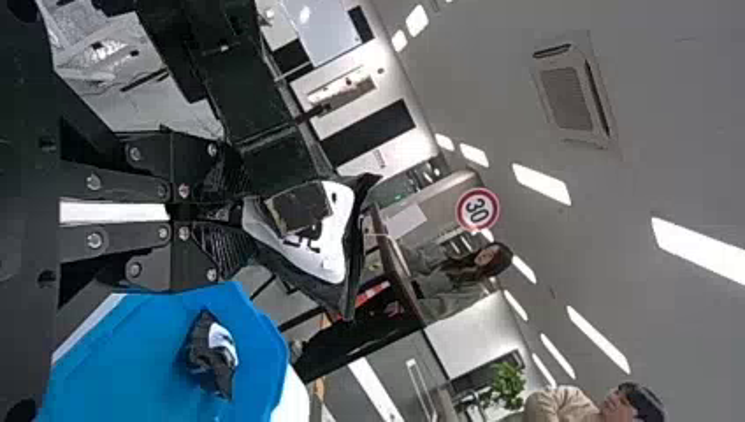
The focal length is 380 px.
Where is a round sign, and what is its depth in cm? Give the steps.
Pixel: (478, 210)
Edges: (477, 187), (477, 231)
Span in pixels = 231 − 187 = 44 px
Real span ≈ 45.2 cm
Depth = focal length × real span ÷ span in pixels = 380 × 45.2 ÷ 44 = 390.4 cm
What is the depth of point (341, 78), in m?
6.562
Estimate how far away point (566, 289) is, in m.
4.838
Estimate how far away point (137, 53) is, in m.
1.861
